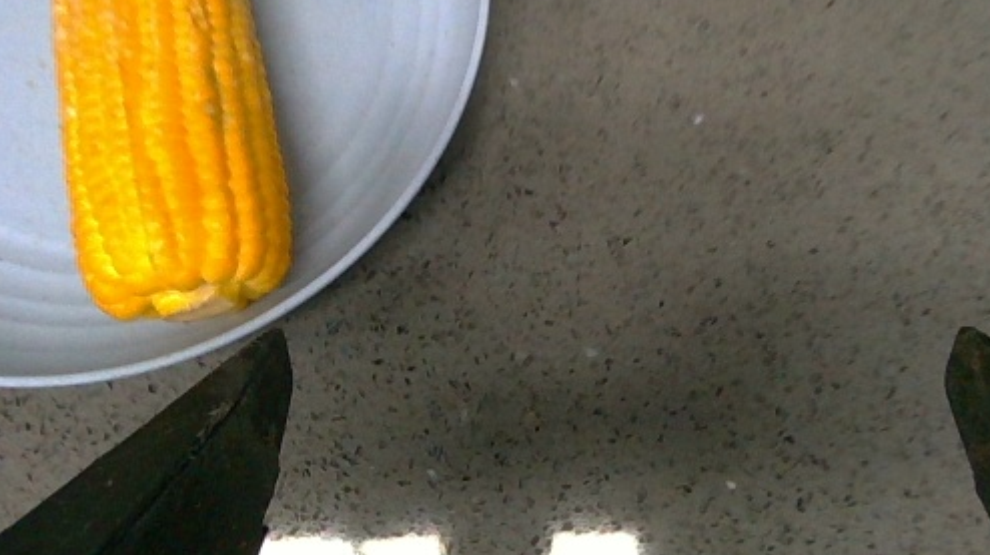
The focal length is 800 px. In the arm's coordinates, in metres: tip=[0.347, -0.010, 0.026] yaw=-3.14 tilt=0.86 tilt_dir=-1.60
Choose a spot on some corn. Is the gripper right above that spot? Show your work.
Corn: at (171, 155)
Going straight down, the gripper lands at: (539, 406)
Gap right in the picture ≈ -0.090 m
Gap up in the picture ≈ 0.052 m
Picture right, in the arm's axes = (cos(yaw), sin(yaw)) = (cos(-3.14), sin(-3.14)) = (-1.000, -0.002)
Picture up, in the arm's axes = (-sin(yaw), cos(yaw)) = (0.002, -1.000)
Move = gap right × picture right + gap up × picture up = -0.090 × (-1.000, -0.002) + 0.052 × (0.002, -1.000) = (0.090, -0.052) m
Target = tip + move = (0.347, -0.010) + (0.090, -0.052) = (0.437, -0.062) m
Distance to move = √(0.090² + (-0.052)²) = 0.104 m
Lined up (within 0.02 m)? 0.104 ≥ 0.02, so no
